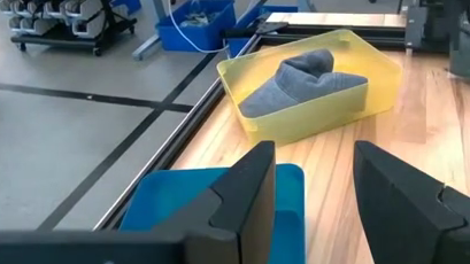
> If we cropped this photo down to only its right half, would the part of the yellow bin near (326, 113) still be in it?
yes
> If a spotlight crossed the photo starting at the left edge, would it light the yellow bin near (326, 113) after or before lighting the centre?
after
